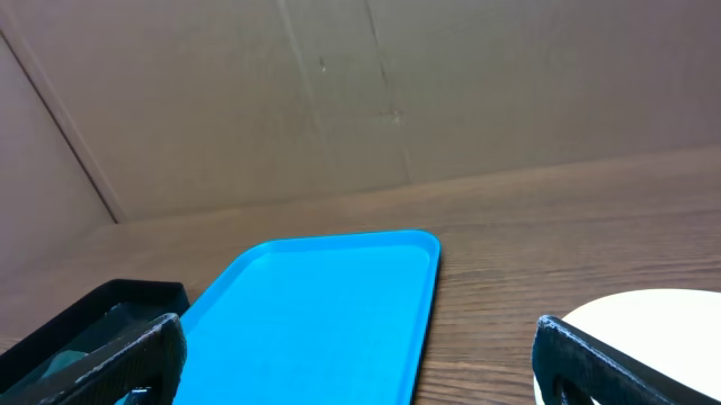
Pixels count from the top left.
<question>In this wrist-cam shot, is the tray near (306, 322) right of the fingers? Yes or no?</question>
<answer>no</answer>
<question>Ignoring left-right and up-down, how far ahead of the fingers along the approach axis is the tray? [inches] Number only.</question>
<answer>9.0</answer>
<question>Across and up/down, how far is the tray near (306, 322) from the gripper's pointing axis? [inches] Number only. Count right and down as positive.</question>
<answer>(-2.2, 8.2)</answer>
